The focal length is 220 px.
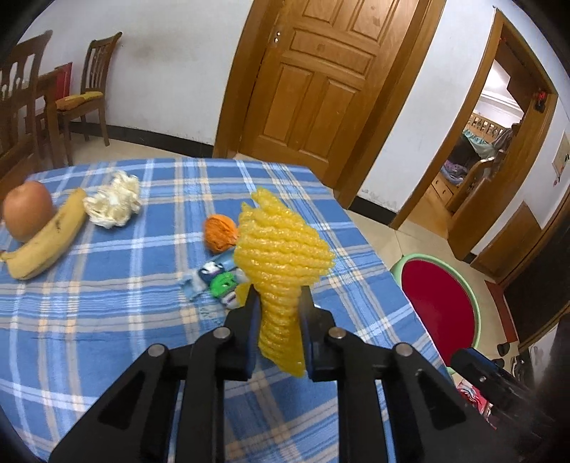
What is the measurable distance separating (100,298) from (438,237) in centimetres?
228.4

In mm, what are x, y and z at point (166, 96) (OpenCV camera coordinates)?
(-754, -907, 1069)

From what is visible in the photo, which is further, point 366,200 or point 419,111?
point 366,200

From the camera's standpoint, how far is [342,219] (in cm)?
32.5

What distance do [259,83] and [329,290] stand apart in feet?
4.773

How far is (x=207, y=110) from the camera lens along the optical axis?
1133mm

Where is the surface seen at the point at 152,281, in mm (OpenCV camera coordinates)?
(-114, 41, 165)

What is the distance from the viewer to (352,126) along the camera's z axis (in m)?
1.270

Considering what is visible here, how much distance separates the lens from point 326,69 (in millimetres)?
1060

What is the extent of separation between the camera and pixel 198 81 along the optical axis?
1.004 metres

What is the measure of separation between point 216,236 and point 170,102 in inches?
56.25

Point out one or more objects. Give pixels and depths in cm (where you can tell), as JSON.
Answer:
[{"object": "closed wooden door", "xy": [314, 82], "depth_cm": 113.4}, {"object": "apple", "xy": [27, 210]}, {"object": "yellow foam fruit net", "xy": [281, 256]}, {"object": "banana", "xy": [46, 246]}, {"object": "blue plaid tablecloth", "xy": [107, 303], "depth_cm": 13.3}, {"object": "crumpled white tissue", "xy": [114, 205], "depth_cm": 16.3}]

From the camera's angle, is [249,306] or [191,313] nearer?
[249,306]

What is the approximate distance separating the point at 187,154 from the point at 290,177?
1280mm

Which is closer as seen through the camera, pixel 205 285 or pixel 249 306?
pixel 249 306

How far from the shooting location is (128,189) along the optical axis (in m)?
0.179

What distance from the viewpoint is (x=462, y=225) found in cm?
161.8

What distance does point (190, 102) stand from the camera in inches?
43.22
